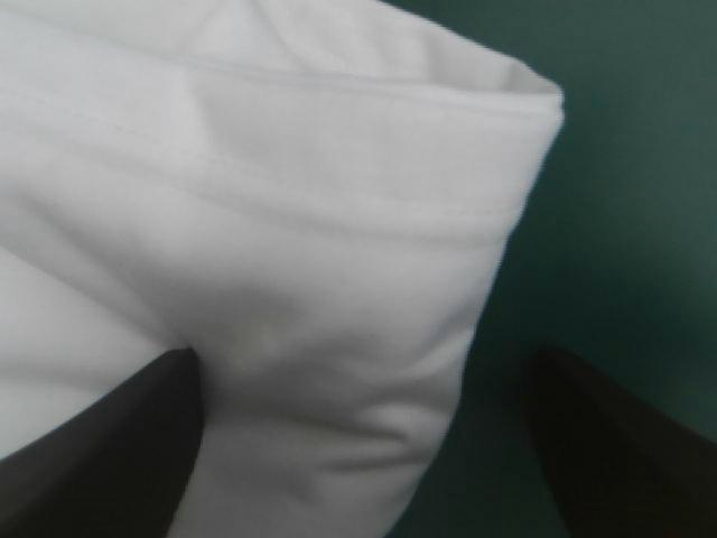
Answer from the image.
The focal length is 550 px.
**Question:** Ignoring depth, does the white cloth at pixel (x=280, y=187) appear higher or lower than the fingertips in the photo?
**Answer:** higher

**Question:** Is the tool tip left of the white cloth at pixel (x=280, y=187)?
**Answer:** nope

